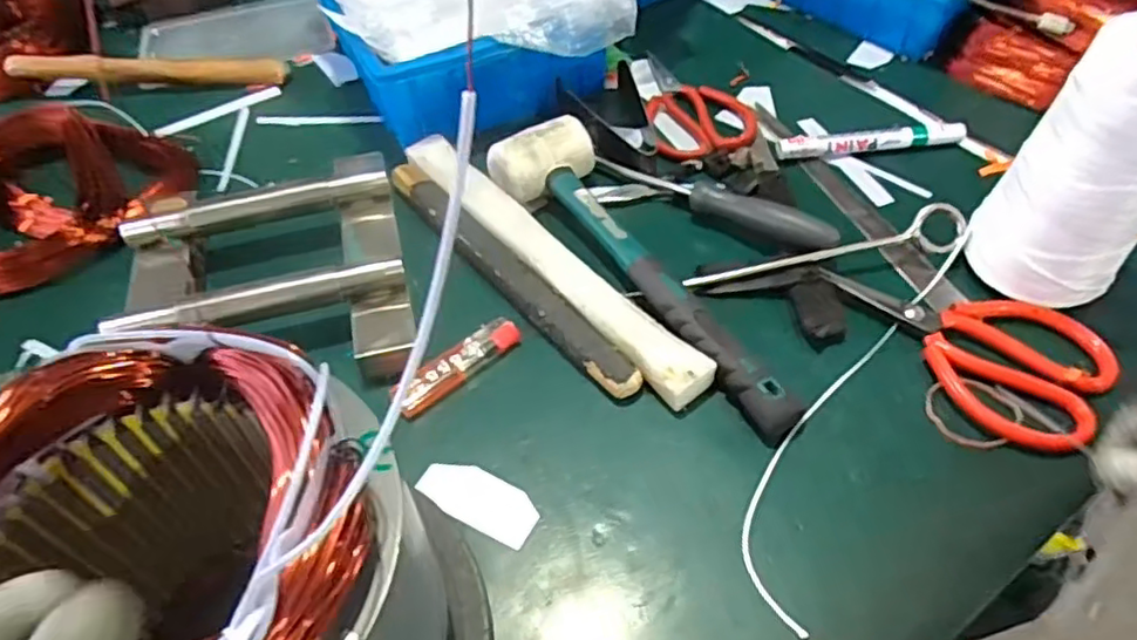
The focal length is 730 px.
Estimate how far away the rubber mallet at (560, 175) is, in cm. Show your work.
Edge pixels: (516, 133), (800, 417)
Real size ~ 26.0 cm
Size in pixels = sqrt((800 - 516)**2 + (417 - 133)**2) = 402 px
Distance = focal length * real size / size in pixels = 730 * 26.0 / 402 = 47.2 cm
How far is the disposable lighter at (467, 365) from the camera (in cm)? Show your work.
Edge pixels: (401, 410), (517, 326)
Real size ~ 8.8 cm
Size in pixels = sqrt((517 - 401)**2 + (410 - 326)**2) = 143 px
Distance = focal length * real size / size in pixels = 730 * 8.8 / 143 = 44.9 cm
